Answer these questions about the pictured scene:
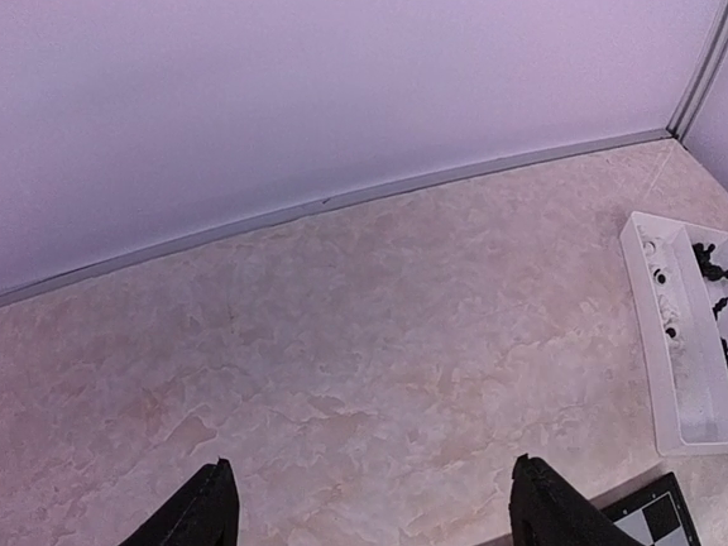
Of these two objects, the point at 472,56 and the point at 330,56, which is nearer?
the point at 330,56

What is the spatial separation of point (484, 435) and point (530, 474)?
0.265 meters

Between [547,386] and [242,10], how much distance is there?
1.325ft

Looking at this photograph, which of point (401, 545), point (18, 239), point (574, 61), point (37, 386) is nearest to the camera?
point (401, 545)

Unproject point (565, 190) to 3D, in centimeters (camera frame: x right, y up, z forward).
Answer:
(24.6, 10.0, 50.2)

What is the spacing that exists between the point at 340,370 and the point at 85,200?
0.304m

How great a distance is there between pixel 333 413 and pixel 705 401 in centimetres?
35.6

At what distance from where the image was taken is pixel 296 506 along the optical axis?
0.961 ft

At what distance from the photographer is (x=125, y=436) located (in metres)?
0.315

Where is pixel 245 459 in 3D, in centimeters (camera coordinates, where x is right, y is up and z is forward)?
(-9.0, -14.2, 31.3)

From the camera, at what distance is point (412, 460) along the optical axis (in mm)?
316

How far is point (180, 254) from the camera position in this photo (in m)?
0.430

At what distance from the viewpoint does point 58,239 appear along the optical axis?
0.407m

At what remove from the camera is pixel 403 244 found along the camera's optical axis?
443 mm

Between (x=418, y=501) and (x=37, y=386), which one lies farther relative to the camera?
(x=37, y=386)

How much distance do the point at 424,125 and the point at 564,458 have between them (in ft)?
1.203

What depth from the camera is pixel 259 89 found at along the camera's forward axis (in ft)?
1.230

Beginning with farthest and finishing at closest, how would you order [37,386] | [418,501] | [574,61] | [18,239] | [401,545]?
1. [574,61]
2. [18,239]
3. [37,386]
4. [418,501]
5. [401,545]

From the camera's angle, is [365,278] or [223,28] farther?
[365,278]

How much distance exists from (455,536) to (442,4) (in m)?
0.451

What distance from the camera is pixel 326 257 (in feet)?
1.417

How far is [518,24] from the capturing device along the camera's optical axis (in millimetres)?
404

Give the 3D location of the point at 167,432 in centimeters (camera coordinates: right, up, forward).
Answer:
(-15.8, -12.9, 32.1)
